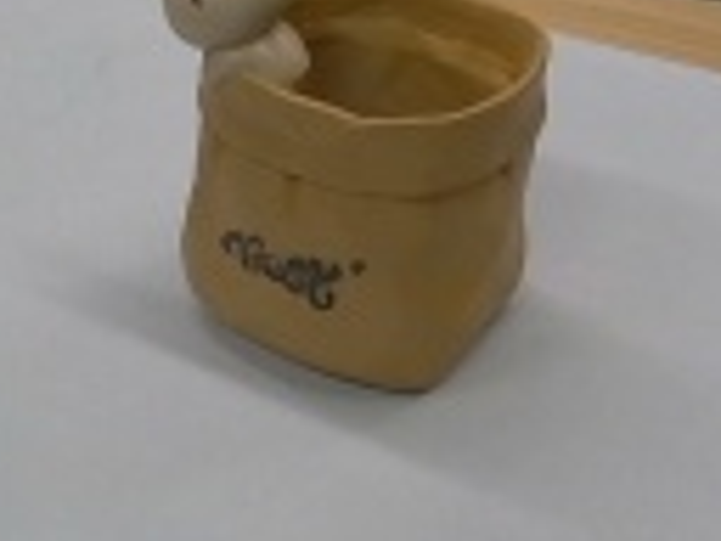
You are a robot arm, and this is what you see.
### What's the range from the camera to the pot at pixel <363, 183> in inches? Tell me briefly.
10.2 in or so.

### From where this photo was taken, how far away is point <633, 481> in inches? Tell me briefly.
The depth is 10.9 in.

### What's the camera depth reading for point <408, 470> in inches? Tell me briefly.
The depth is 10.9 in.

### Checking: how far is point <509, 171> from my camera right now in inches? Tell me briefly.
Its depth is about 10.9 in.

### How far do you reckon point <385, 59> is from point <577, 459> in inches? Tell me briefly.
The distance is about 4.2 in.

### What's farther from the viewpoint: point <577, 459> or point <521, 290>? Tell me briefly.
Looks like point <521, 290>.

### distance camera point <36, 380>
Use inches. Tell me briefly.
Its depth is about 11.7 in.

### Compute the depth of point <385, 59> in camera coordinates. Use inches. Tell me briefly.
The depth is 12.3 in.

